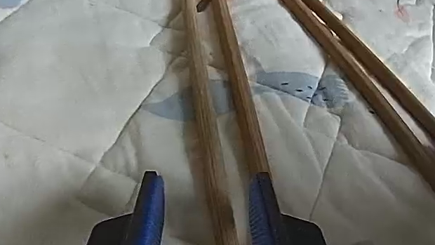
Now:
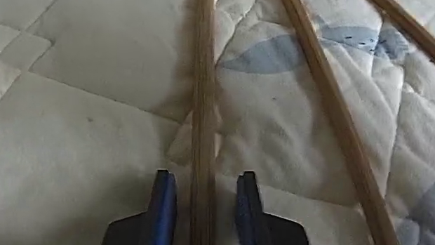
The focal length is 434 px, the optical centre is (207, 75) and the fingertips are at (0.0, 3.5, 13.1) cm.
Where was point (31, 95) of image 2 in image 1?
out of view
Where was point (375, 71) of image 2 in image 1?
[308, 120]
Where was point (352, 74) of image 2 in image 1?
[282, 123]
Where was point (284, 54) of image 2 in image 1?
[212, 100]
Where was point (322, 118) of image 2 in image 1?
[241, 170]
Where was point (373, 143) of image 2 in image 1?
[293, 199]
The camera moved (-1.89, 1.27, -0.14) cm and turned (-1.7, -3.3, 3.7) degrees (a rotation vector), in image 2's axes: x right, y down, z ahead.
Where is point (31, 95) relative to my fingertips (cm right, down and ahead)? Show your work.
In image 1: out of view, so can't triangulate
Depth by eye ≈ 14.2 cm
Right of the camera ≈ -6.1 cm
Down from the camera ≈ 0.7 cm
Offset = (right, down, depth) - fingertips = (-6.1, 0.7, 14.2) - (0.0, 3.5, 13.1) = (-6.1, -2.8, 1.1) cm
Between the fingers? no
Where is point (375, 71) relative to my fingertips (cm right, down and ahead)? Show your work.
In image 1: (308, 120)
Lens distortion: too large to triangulate
Depth by eye ≈ 17.6 cm
Right of the camera ≈ 7.2 cm
Down from the camera ≈ -0.2 cm
Offset = (right, down, depth) - fingertips = (7.2, -0.2, 17.6) - (0.0, 3.5, 13.1) = (7.2, -3.7, 4.5) cm
Between the fingers? no
